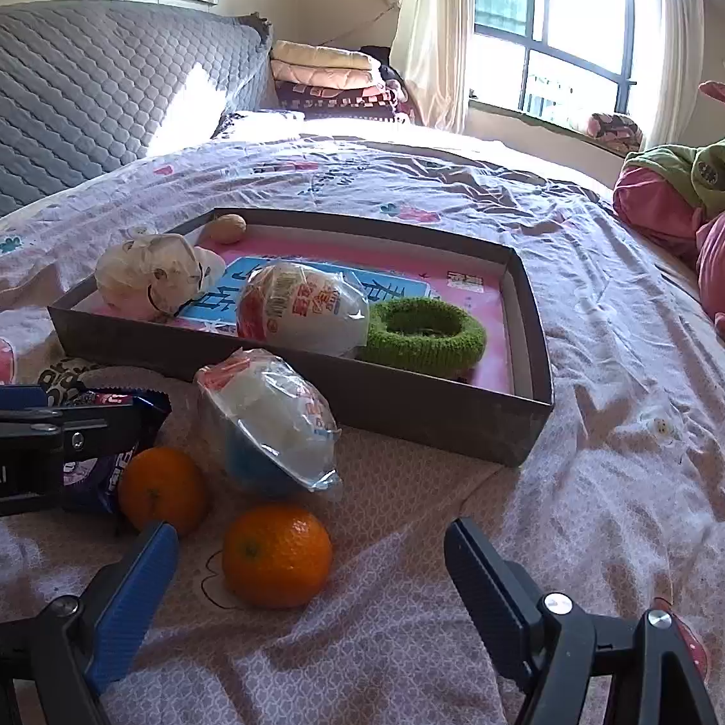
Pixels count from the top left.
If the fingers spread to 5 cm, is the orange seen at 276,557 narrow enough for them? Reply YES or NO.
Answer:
YES
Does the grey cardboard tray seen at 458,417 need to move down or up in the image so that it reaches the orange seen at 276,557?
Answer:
down
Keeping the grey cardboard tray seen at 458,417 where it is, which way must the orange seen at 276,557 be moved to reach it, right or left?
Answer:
right
